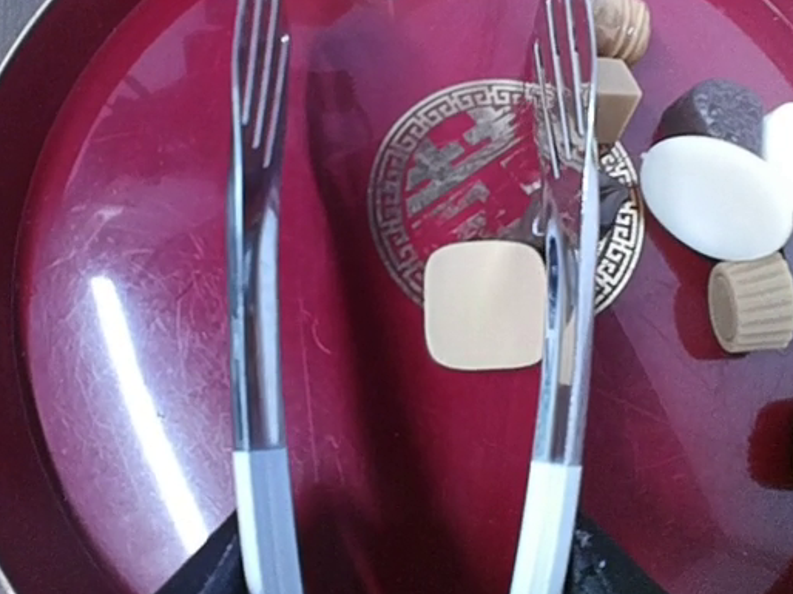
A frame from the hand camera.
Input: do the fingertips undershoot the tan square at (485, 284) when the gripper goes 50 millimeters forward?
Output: no
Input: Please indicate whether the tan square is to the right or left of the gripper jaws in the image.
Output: right
